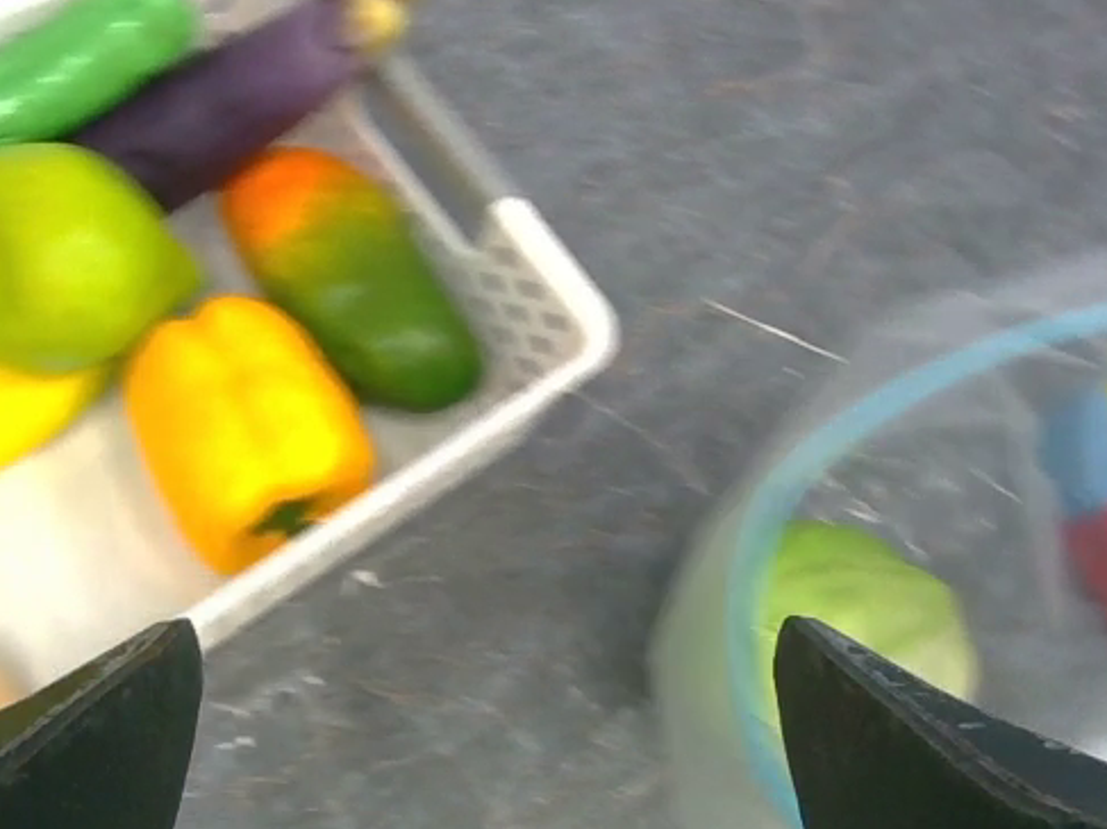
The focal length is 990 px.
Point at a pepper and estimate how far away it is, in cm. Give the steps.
Location: (242, 412)
Edge pixels: (150, 481), (327, 365)
Span in the image = √((327 − 150)² + (481 − 365)²) = 212 px
Physical span ≈ 6.6 cm
Distance = focal length × physical span / span in the image = 990 × 6.6 / 212 = 30.8 cm
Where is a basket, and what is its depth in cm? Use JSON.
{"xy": [42, 564], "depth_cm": 33.8}
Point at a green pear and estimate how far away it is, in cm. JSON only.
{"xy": [55, 260], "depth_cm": 27.7}
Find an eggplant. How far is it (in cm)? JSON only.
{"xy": [207, 116], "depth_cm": 32.3}
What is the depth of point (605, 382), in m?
0.415
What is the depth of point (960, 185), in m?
0.500
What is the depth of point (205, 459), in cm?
29.4
